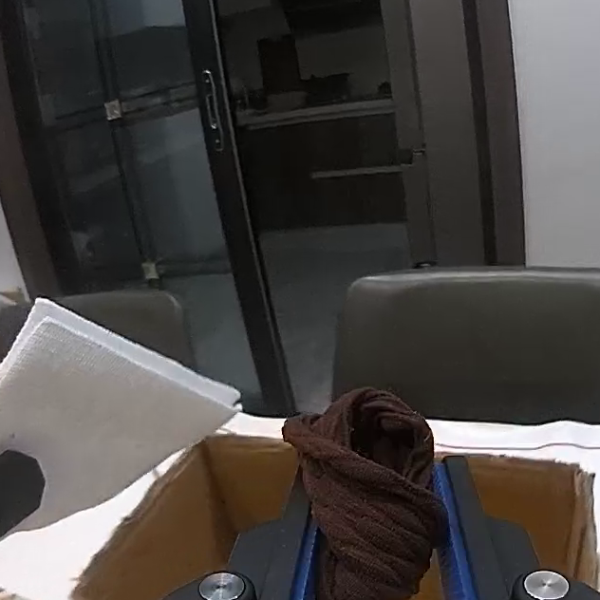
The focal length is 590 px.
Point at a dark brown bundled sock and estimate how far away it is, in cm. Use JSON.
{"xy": [384, 514], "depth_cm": 10.1}
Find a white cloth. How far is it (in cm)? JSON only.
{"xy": [99, 406], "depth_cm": 14.2}
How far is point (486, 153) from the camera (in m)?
1.315
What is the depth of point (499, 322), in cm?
62.2
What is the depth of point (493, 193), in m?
1.285
